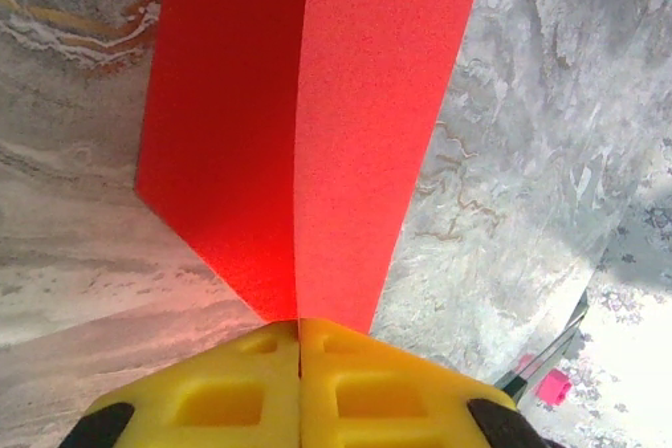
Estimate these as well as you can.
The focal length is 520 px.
Prompt: If we only count the gripper's forward direction, how far is the red paper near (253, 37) from the fingertips (mm)?
Response: 6

Prompt: What is the lateral distance, with direction, from the gripper tips to the red paper (mm)?
Response: left by 6

Prompt: In the wrist camera's image, what's the vertical gap between the red paper and the gripper's pointing direction (mm)?
Response: up by 54

